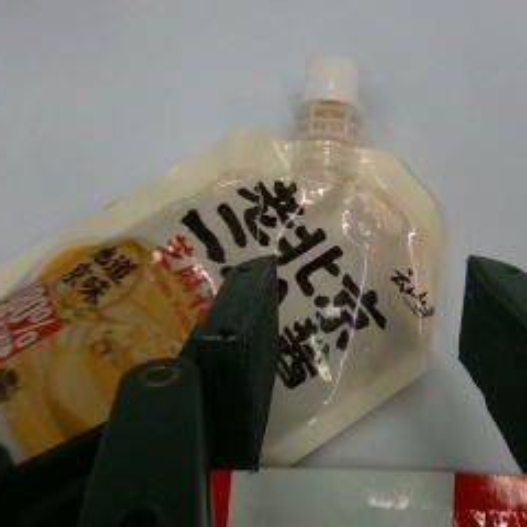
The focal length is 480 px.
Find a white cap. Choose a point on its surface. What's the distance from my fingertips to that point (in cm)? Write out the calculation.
Where the fingertips would meet: at (368, 291), depth ≈ 11.2 cm
White cap: at (332, 71), depth ≈ 14.7 cm
Ahead = object depth - fingertip depth = 14.7 - 11.2 = 3.5 cm
Right of the fingertips ≈ -0.8 cm
Down from the fingertips ≈ -6.6 cm
Straight-line distance = √(ahead² + right² + down²) = √(3.5² + (-0.8)² + (-6.6)²) = 7.5 cm
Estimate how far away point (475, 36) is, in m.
0.179
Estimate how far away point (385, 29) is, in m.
0.180
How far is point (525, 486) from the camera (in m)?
0.125
